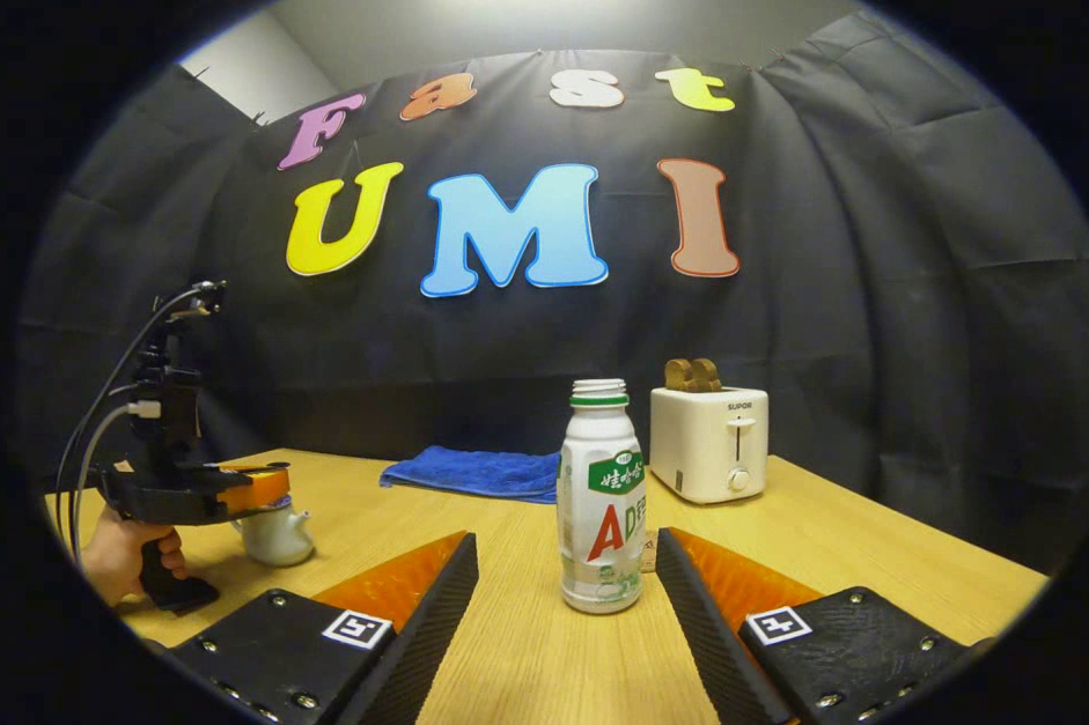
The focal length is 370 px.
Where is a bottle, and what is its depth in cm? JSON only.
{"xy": [601, 468], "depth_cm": 22.7}
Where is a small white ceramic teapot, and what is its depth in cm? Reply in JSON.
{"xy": [277, 540], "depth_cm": 23.3}
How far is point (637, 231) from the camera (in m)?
0.622
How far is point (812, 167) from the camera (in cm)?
58.9
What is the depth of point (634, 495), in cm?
23.2
